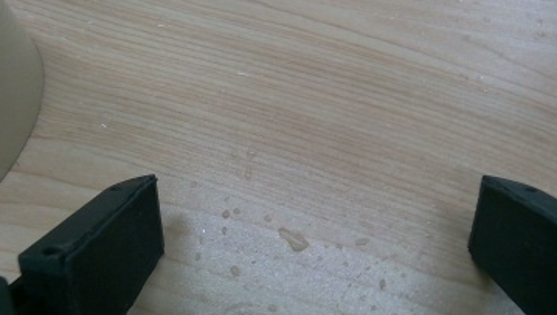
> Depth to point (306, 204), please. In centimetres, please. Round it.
10 centimetres.
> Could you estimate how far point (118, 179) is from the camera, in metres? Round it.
0.11 metres.
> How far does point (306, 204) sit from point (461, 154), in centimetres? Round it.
6 centimetres.
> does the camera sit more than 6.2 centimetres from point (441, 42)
Yes.
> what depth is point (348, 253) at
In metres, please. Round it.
0.10 metres.
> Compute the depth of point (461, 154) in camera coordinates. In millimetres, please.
111 millimetres.
